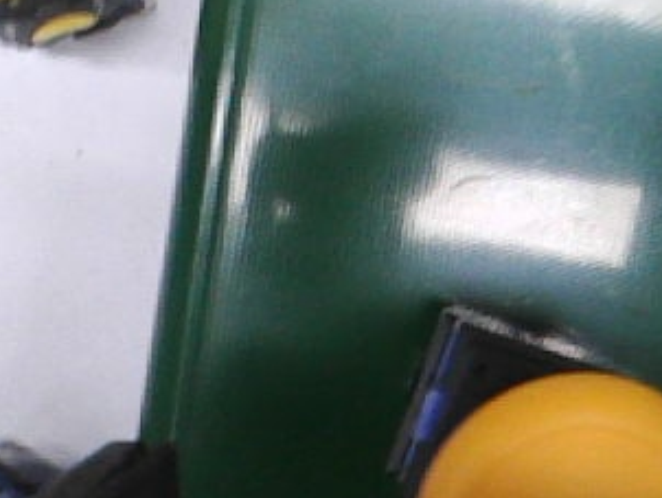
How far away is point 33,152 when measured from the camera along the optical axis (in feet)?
0.861

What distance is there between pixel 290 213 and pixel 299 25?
0.108 feet

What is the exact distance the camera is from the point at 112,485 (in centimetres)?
10.5

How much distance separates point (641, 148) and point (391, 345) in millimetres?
58

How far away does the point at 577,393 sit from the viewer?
5.91 inches

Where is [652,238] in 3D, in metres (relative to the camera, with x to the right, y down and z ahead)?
(0.059, -0.002, 0.192)

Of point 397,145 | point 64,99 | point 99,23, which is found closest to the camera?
point 397,145

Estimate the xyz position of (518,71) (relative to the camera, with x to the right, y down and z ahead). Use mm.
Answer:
(33, -32, 189)

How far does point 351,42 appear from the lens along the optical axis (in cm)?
19.0

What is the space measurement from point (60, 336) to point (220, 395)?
0.082m

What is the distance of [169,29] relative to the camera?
0.258 metres

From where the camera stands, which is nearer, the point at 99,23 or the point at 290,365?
the point at 290,365

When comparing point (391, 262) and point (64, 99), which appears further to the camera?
point (64, 99)

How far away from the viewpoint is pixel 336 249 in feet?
0.634

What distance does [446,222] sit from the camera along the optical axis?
192 millimetres

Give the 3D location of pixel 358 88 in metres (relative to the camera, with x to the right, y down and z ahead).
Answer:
(0.005, -0.028, 0.190)

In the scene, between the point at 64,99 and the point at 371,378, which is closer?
the point at 371,378

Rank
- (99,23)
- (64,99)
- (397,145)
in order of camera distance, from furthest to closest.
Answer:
(64,99) → (99,23) → (397,145)

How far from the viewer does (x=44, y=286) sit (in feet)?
0.870

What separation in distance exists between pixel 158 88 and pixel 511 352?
12.0 centimetres

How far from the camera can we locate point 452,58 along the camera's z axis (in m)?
0.189

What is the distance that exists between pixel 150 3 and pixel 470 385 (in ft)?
0.422

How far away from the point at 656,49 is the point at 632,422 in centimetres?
7.5
